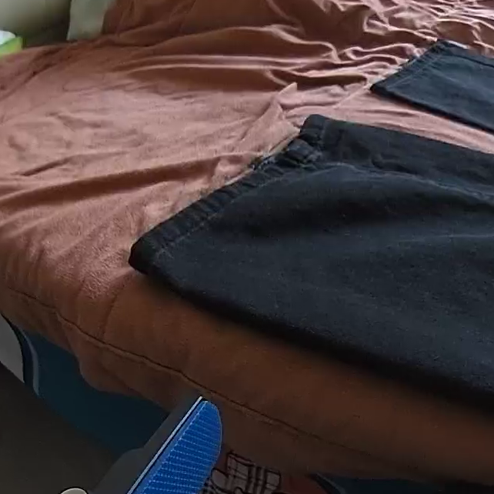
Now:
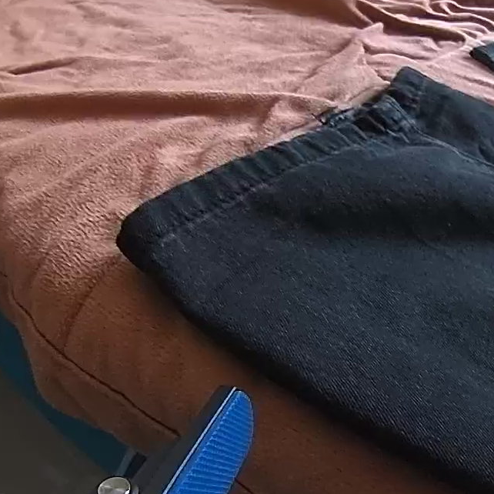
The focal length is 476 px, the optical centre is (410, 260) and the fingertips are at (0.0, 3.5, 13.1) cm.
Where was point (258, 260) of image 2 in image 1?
[217, 257]
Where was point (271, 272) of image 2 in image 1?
[225, 261]
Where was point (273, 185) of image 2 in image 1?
[221, 213]
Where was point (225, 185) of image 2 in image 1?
[191, 217]
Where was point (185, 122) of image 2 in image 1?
[159, 187]
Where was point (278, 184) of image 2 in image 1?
[224, 211]
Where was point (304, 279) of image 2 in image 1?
[247, 262]
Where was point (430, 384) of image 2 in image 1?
[333, 306]
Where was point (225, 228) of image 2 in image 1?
[194, 243]
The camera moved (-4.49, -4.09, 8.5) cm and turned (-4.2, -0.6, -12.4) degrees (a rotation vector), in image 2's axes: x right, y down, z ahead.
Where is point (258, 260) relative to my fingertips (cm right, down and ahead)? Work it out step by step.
In image 1: (217, 257)
Lens distortion: noticeable, but triangulation still works here
Corrected for the turn = (217, 257) rotated by (4.2, 0.6, 12.4) degrees = (230, 181)
Parallax in y = 181 - 260 = -79 px
Pixels from centre = 181 - 260 = -79 px
Depth = (focal length × move down - pixels from centre × move ahead) / parallax = (476 × (-4.09) - (-79) × 8.5) / (-79) = (-1946.84 - (-671.5)) / (-79) = -1275.34 / (-79) = 16.1 cm
Right of the camera ≈ -5.4 cm
Down from the camera ≈ 0.0 cm
Offset = (right, down, depth) - fingertips = (-5.4, 0.0, 16.1) - (0.0, 3.5, 13.1) = (-5.4, -3.5, 3.0) cm
Is that point where the fingertips would close? no
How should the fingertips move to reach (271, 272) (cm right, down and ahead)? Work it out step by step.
In image 1: (225, 261)
Lens distortion: noticeable, but triangulation still works here
Corrected for the turn = (225, 261) rotated by (4.2, 0.6, 12.4) degrees = (238, 187)
Parallax in y = 187 - 272 = -85 px
Pixels from centre = 187 - 260 = -73 px
Depth = (focal length × move down - pixels from centre × move ahead) / parallax = (476 × (-4.09) - (-73) × 8.5) / (-85) = (-1946.84 - (-620.5)) / (-85) = -1326.34 / (-85) = 15.6 cm
Right of the camera = (x - centre x) × depth / focal length = (271 - 410) × 15.6 / 476 = -4.6 cm
Down from the camera = (y - centre y) × depth / focal length = (272 - 260) × 15.6 / 476 = 0.4 cm
Offset = (right, down, depth) - fingertips = (-4.6, 0.4, 15.6) - (0.0, 3.5, 13.1) = (-4.6, -3.1, 2.5) cm
Is that point where the fingertips would close? no
